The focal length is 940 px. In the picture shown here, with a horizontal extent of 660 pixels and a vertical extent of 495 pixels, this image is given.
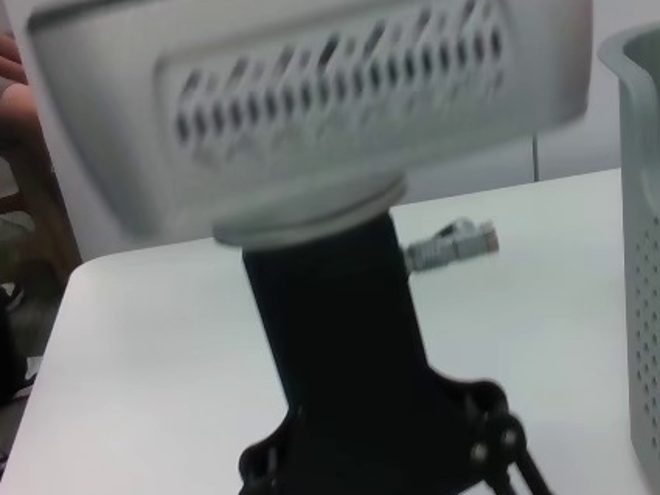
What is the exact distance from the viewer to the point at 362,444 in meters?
0.28

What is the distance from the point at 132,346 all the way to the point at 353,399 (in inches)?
13.89

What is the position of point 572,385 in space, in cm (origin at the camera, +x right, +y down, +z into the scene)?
(12.7, 7.3, 48.7)

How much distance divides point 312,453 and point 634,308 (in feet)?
0.58

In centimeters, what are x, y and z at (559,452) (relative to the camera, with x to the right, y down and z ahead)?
(10.9, 9.8, 44.1)

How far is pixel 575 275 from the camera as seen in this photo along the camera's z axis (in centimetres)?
59.6

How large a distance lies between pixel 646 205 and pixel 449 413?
0.13m

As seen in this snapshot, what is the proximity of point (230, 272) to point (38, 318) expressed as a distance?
1.60 metres

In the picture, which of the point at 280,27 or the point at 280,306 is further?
the point at 280,306

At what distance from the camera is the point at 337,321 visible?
0.856 feet

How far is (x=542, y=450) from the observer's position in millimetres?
444

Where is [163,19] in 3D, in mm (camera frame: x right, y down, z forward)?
(-35, -48, 202)

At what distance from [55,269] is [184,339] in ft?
6.00

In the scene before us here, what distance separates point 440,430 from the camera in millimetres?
279

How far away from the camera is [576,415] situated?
46.5 centimetres

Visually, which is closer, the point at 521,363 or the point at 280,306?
the point at 280,306

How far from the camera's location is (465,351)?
53.3 centimetres

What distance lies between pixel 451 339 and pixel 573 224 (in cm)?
17.0

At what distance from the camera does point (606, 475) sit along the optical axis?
1.382 feet

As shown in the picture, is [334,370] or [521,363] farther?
[521,363]

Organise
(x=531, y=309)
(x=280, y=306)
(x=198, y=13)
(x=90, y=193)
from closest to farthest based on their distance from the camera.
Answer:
(x=198, y=13)
(x=280, y=306)
(x=531, y=309)
(x=90, y=193)

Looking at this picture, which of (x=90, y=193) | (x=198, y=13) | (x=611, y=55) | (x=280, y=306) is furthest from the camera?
(x=90, y=193)

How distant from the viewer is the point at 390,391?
0.27 metres
